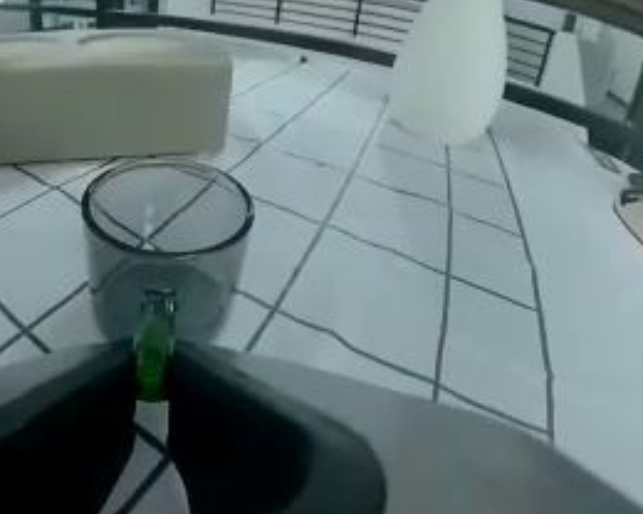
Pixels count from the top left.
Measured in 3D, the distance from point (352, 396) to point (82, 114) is 18.9 cm.
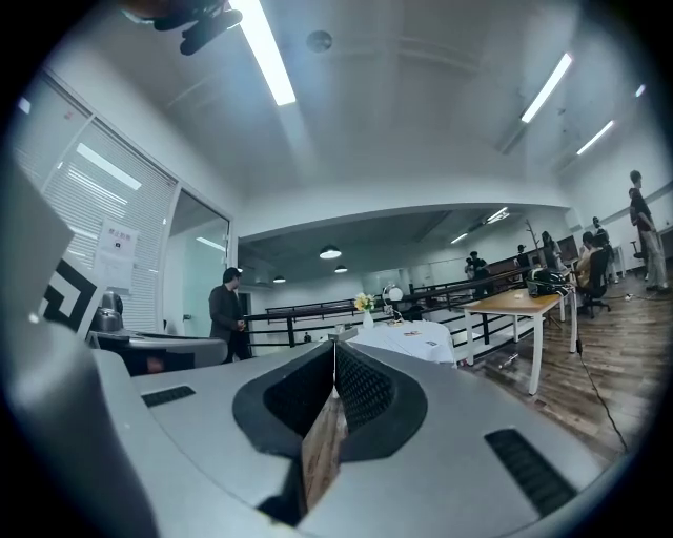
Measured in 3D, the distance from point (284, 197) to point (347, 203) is 97.5 cm.
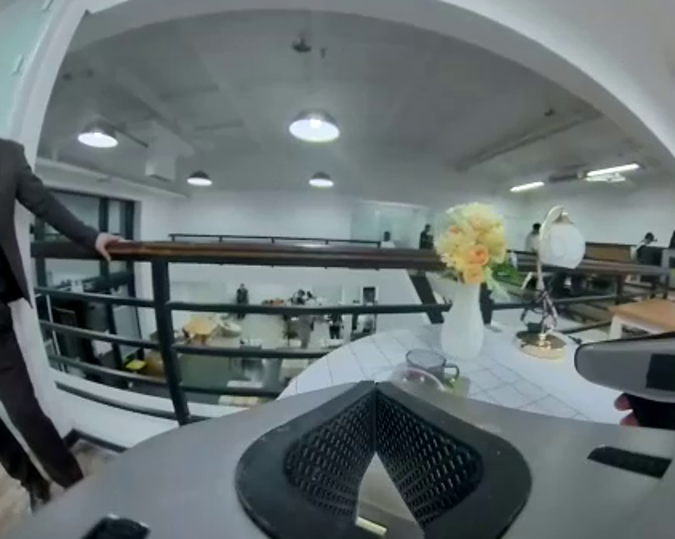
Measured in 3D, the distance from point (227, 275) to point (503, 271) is 629.6 cm.
